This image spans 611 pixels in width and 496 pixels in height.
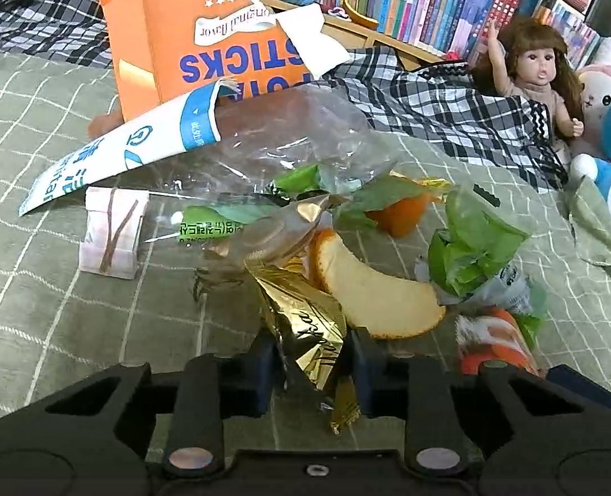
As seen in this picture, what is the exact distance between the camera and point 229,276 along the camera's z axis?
0.550ft

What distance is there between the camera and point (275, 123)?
8.67 inches

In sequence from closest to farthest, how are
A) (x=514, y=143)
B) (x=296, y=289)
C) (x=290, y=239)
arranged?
(x=296, y=289) < (x=290, y=239) < (x=514, y=143)

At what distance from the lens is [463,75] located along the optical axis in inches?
23.63

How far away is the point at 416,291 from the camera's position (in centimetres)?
19.2

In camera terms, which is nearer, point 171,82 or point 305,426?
point 305,426

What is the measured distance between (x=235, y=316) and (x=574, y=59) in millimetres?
738

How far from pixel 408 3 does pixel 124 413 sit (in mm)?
679

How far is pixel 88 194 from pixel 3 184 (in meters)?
0.082

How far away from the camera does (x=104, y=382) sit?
3.33 inches

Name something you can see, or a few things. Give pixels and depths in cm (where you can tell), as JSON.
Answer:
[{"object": "crumpled gold wrapper", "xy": [309, 331], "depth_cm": 13.4}, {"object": "clear bag", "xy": [275, 145]}, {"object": "white-blue carton", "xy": [123, 150], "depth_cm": 16.4}, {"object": "pale fruit slice", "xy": [376, 297], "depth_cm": 18.7}, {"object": "doll", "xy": [540, 77], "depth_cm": 52.2}, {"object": "small white packet", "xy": [111, 240], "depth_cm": 16.4}]

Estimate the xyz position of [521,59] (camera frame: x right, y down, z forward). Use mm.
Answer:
(324, -282, 526)

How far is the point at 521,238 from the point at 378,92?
1.451 feet

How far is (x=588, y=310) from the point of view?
293 mm

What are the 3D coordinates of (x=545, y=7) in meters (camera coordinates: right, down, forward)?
(0.406, -0.406, 0.543)

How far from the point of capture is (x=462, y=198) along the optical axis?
7.42 inches

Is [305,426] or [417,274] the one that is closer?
[305,426]

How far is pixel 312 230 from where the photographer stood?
0.594ft
